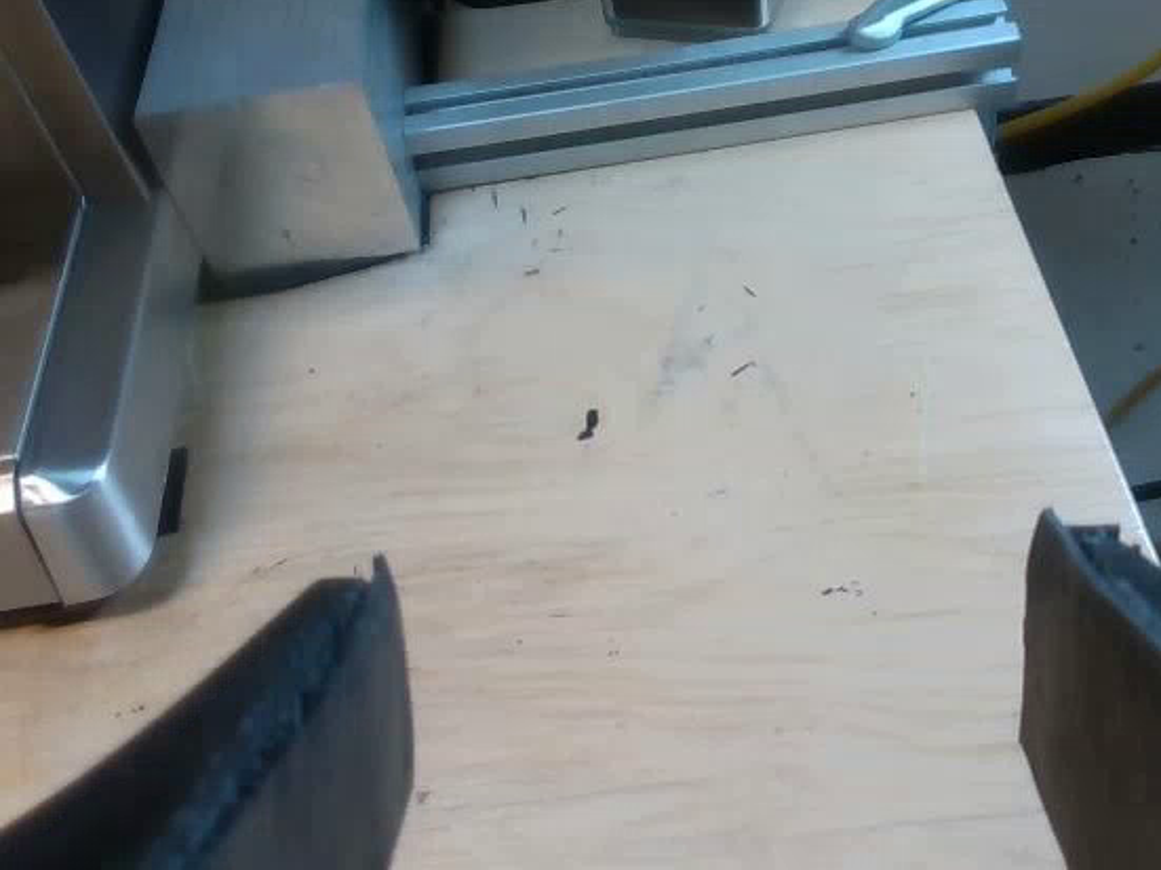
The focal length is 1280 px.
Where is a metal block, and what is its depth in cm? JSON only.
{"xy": [287, 47], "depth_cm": 45.2}
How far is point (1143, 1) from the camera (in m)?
1.384
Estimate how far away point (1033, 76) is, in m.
1.443
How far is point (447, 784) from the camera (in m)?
0.357
